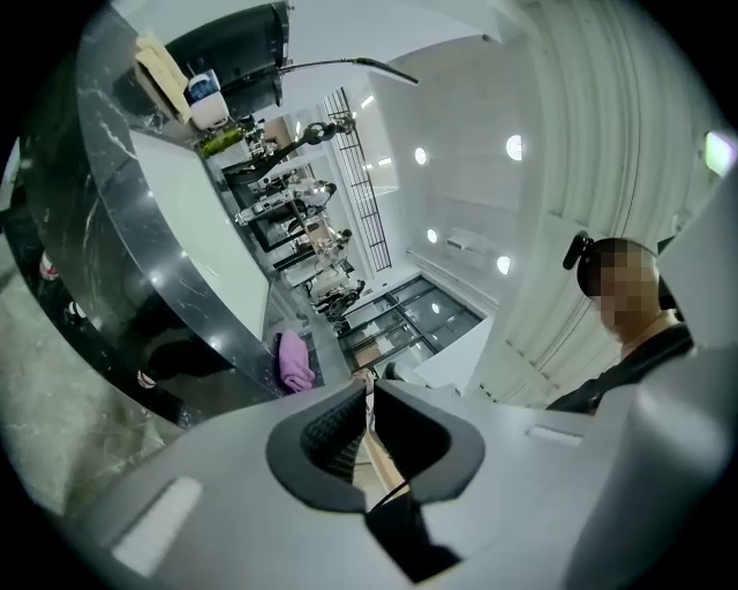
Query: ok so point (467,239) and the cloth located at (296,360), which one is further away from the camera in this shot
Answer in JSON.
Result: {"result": "point (467,239)"}
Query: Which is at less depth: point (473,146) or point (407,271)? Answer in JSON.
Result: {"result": "point (473,146)"}
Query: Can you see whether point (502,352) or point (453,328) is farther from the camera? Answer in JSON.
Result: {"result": "point (453,328)"}
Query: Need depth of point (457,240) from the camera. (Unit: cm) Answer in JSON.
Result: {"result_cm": 499}
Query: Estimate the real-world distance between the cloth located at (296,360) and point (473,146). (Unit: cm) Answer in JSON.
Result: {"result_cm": 555}
